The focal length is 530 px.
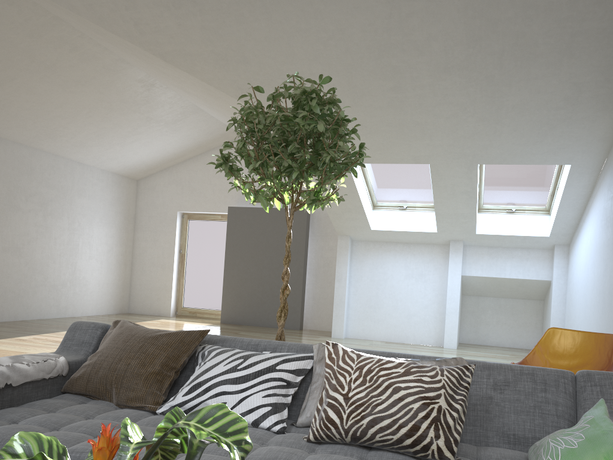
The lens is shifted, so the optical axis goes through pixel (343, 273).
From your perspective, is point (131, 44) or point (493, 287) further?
point (493, 287)

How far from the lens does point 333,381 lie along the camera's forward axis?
189 cm

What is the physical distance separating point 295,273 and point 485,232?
11.7 feet

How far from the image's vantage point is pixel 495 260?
8.42m

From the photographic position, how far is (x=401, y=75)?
5.29m

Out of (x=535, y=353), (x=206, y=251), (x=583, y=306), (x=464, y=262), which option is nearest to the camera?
(x=535, y=353)

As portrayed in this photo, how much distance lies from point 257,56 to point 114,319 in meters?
6.12

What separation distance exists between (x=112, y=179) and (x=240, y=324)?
3.78 metres

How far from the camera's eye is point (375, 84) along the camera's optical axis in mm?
5458

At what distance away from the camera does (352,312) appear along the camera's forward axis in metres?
8.98

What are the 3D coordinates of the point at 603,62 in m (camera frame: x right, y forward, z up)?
(2.33, 4.77, 1.90)

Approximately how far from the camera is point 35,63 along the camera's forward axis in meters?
6.54

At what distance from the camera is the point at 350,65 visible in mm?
5272

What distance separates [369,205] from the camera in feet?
27.1

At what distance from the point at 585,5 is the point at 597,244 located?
284cm

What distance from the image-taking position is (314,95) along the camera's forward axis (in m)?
2.41

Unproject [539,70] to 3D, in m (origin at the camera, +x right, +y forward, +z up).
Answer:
(1.83, 4.96, 1.90)

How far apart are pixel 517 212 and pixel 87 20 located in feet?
19.8

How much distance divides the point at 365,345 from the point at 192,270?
15.1 ft

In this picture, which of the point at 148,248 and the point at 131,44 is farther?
the point at 148,248

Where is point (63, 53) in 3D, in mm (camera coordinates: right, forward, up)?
(-3438, 6521, 2705)

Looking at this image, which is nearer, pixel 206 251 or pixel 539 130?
pixel 539 130

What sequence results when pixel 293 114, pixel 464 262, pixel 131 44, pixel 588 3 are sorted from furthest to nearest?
pixel 464 262, pixel 131 44, pixel 588 3, pixel 293 114
